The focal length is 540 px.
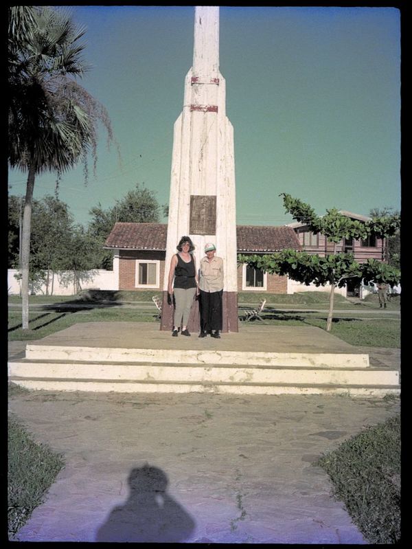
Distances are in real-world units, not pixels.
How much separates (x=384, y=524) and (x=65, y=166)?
38.0 ft

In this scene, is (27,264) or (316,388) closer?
(316,388)

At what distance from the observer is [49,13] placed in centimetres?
1179

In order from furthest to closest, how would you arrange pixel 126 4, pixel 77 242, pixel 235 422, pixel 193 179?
pixel 77 242 > pixel 193 179 > pixel 235 422 > pixel 126 4

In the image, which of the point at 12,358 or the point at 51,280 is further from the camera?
the point at 51,280

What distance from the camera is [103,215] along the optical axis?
174 feet

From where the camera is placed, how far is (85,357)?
24.3ft

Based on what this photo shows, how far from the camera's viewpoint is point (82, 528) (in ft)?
10.7

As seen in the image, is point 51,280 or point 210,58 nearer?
point 210,58

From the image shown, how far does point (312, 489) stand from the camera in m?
3.93

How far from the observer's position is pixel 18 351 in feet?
32.5

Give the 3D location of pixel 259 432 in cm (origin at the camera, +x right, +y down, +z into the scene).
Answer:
(52, 156, 527)

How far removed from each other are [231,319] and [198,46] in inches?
188

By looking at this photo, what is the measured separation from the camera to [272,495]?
12.5 feet

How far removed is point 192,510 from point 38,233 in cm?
3269

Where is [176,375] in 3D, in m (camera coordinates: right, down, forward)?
(-0.39, 1.33, 7.03)

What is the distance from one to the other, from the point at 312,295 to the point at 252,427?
28.5 metres

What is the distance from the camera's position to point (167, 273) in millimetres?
8727

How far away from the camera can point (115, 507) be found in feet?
11.7

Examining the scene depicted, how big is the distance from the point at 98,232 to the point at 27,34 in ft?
137

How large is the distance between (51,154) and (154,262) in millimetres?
19654

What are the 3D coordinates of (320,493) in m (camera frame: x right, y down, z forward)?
(0.83, 1.58, 3.87)

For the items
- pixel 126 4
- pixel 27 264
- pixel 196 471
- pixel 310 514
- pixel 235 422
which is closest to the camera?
pixel 126 4
